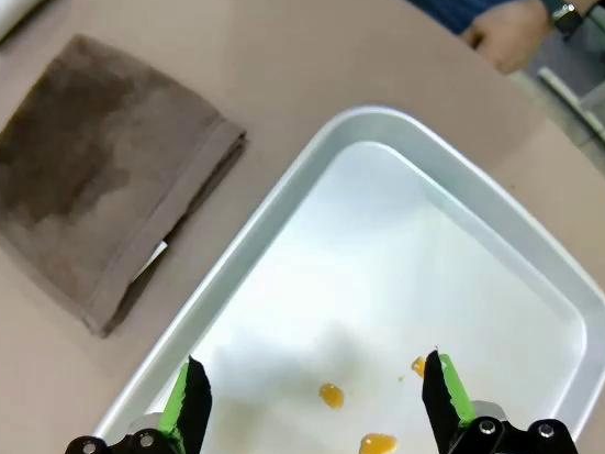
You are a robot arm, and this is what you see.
The depth of the surface at x=204, y=263 is 24.5 centimeters.
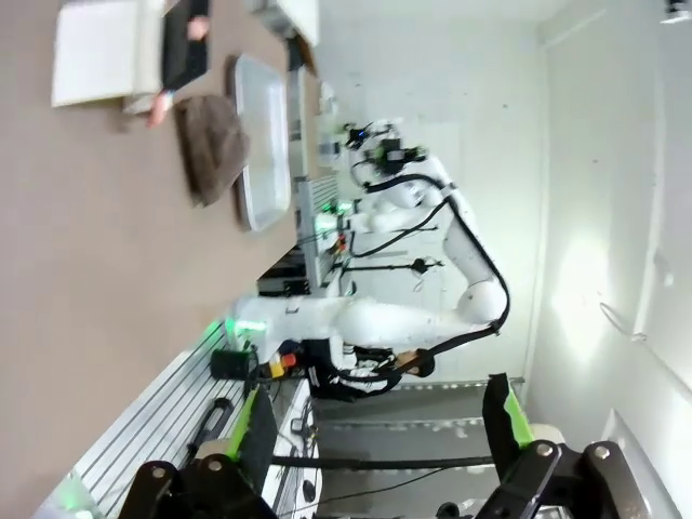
The depth of the surface at x=649, y=287 is 178.8 centimeters.
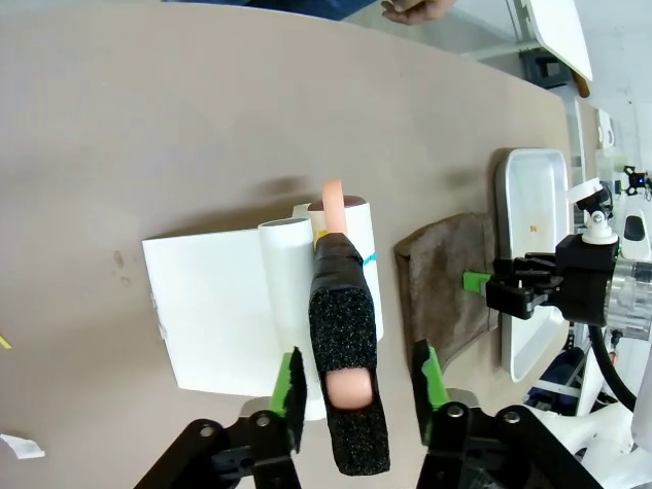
The depth of the surface at x=622, y=80 is 221.0 centimeters.
